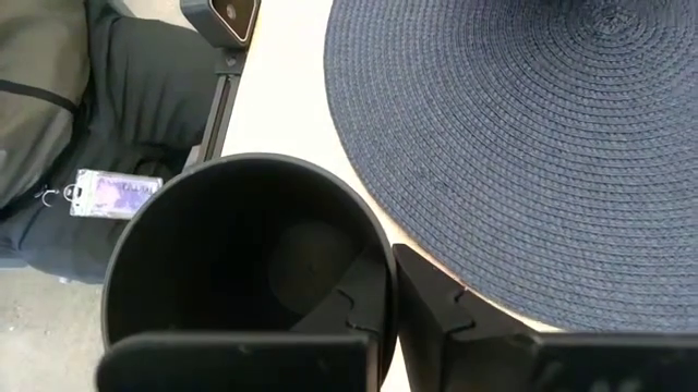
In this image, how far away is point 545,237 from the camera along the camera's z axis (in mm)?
201

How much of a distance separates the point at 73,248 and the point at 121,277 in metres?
0.554

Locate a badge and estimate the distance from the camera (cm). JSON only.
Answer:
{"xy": [109, 195], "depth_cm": 53.3}

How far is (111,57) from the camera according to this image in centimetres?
53.1

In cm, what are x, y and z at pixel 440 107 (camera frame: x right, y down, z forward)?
(6.0, -6.1, 23.6)

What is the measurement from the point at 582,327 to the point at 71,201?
629 mm

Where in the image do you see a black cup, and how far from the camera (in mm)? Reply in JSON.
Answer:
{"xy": [218, 261], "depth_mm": 135}

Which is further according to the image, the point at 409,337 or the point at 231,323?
the point at 231,323

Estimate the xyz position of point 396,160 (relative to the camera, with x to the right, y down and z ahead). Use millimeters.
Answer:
(30, -25, 233)

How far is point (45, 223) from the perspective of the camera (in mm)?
512

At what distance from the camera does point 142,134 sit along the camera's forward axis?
22.63 inches

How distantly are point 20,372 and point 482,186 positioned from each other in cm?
167.1

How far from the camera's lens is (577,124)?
0.702ft

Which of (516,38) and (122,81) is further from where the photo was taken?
(122,81)

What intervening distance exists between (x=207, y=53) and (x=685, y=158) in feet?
1.990

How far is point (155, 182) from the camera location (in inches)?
23.09

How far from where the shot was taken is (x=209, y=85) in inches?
22.37

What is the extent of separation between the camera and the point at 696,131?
197 mm

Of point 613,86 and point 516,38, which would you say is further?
point 516,38
